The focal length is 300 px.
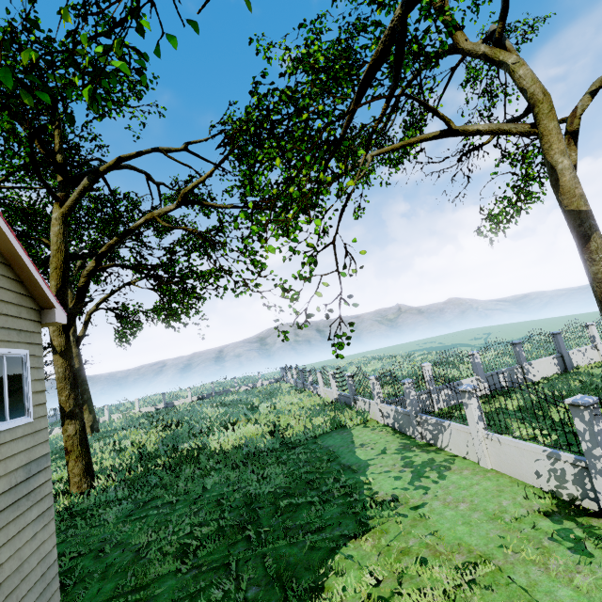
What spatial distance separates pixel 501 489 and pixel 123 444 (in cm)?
2227

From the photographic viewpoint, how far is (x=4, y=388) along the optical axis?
5.34m

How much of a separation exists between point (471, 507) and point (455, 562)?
1916mm

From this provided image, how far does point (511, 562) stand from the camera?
5.40 metres

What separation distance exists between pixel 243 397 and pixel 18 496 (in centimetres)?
2905

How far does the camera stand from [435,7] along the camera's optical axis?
15.8 meters

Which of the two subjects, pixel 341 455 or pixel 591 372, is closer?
pixel 341 455

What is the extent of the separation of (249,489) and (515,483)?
26.5 ft

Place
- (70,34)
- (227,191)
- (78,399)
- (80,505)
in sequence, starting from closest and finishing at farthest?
(70,34), (80,505), (78,399), (227,191)

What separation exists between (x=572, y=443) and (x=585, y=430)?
16.4 ft

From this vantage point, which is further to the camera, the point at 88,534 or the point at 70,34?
the point at 88,534

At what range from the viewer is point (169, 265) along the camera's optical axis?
17828mm

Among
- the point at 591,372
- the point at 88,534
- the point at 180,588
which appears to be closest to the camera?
the point at 180,588

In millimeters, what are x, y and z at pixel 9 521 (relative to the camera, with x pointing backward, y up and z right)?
(-4949, -3627, -4787)

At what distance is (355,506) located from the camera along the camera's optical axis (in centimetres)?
806

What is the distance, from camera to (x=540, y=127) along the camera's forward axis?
43.8ft

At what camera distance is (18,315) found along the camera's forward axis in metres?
5.94

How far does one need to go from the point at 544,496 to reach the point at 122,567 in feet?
34.1

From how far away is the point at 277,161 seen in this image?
6355 millimetres

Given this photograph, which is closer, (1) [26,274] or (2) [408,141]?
(1) [26,274]

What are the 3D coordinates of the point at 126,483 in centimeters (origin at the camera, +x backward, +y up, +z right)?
(-1378, -833, -799)

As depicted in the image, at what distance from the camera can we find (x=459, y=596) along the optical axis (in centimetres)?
493

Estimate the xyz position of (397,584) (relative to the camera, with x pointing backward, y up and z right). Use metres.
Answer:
(-5.41, -5.09, 1.73)
